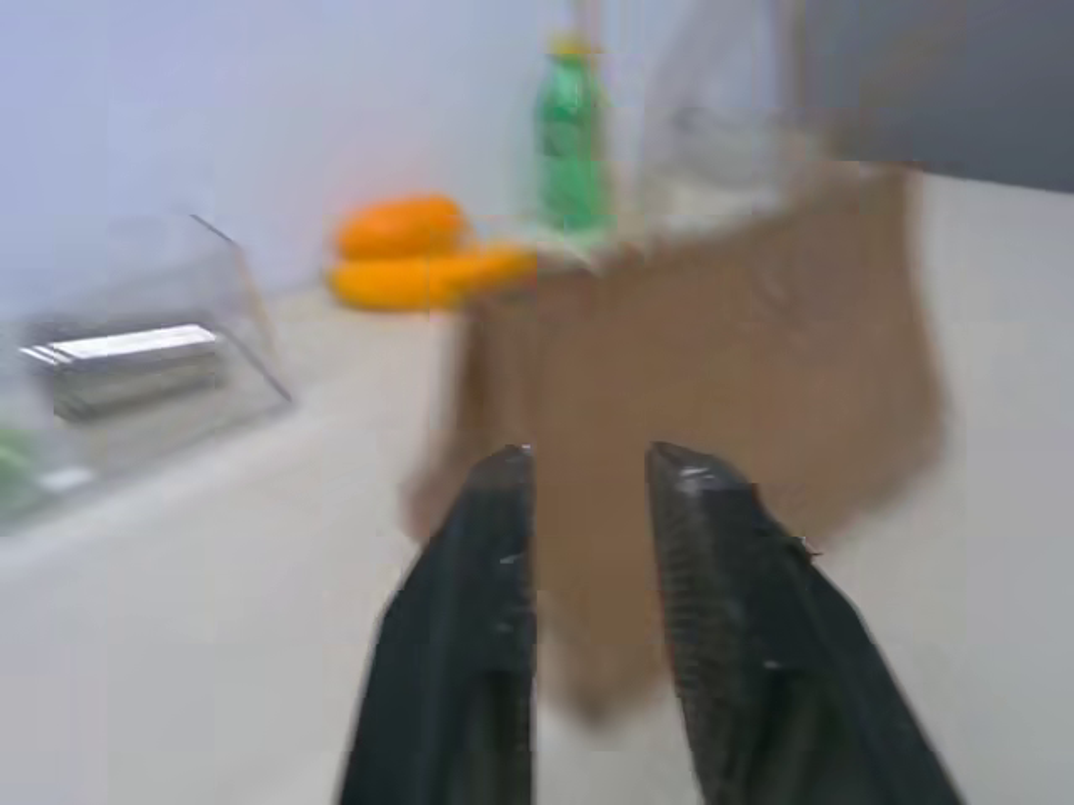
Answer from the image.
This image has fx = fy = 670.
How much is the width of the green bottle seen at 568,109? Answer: 2 inches wide.
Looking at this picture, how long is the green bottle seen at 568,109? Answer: It's about 7 inches long.
